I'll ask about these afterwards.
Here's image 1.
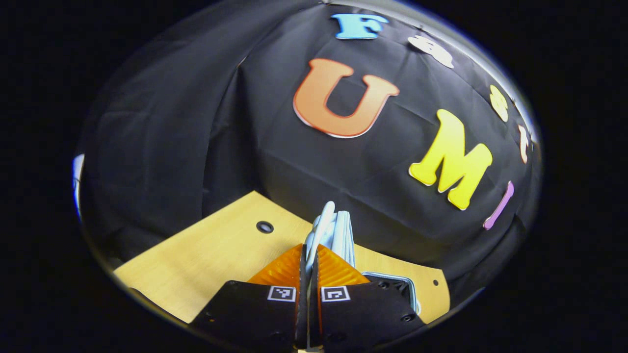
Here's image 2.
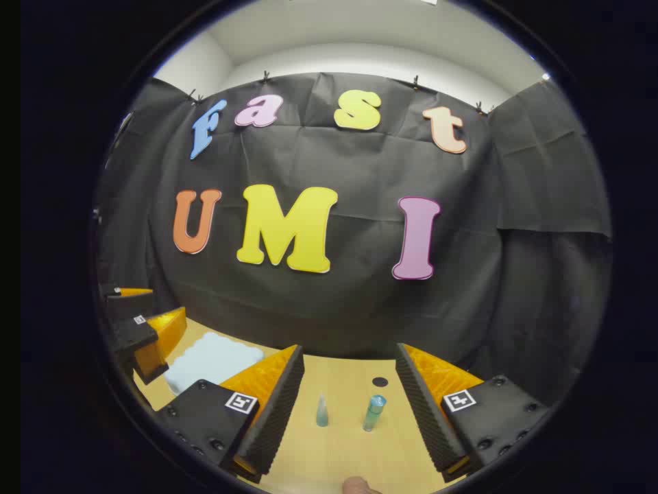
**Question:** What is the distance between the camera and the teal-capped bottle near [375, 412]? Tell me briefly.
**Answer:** It's roughly 14.4 inches from the lens.

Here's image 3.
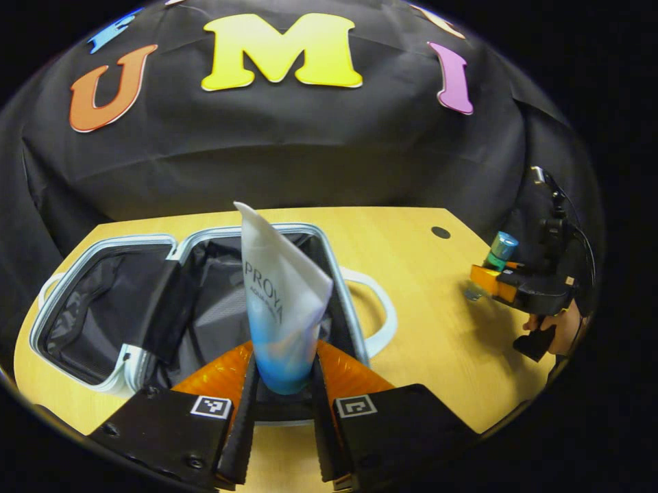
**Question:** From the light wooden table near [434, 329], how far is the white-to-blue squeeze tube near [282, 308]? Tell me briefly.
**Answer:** That's roughly 11.1 inches.

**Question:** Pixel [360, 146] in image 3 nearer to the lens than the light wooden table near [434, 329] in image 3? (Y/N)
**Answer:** N.

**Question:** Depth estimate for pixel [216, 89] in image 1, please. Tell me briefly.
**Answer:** Pixel [216, 89] in image 1 sits about 14.1 inches away.

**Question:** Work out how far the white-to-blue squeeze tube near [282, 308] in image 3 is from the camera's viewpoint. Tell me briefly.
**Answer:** About 3.1 inches.

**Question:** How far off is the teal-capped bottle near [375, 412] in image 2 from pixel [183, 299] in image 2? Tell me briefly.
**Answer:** Somewhere around 36.8 inches.

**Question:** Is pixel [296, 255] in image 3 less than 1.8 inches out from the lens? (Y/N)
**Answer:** N.

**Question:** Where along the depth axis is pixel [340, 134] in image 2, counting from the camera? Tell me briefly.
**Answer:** I'd estimate 29.9 inches.

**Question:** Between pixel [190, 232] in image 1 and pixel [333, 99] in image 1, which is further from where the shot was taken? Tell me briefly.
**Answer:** Pixel [333, 99] in image 1, it's more distant.

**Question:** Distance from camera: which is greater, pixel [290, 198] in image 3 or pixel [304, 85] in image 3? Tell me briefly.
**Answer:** That would be pixel [290, 198] in image 3.

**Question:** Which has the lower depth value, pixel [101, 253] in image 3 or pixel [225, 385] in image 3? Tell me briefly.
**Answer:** It looks like pixel [225, 385] in image 3 is nearer.

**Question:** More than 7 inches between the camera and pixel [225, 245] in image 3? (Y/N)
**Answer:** Y.

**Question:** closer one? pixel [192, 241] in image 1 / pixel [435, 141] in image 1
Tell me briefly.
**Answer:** That's pixel [192, 241] in image 1.

